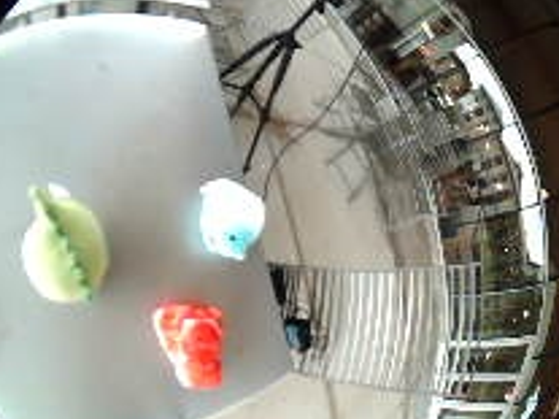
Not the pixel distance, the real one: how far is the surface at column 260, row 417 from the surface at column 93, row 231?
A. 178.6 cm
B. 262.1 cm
A.
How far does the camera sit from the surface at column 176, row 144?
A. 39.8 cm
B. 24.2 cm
A.
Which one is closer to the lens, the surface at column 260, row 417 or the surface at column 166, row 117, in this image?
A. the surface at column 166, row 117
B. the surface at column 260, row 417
A.
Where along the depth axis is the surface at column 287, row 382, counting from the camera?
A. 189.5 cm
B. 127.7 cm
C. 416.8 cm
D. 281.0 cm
B.
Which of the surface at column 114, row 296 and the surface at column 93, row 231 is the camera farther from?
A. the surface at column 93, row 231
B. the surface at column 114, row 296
B.
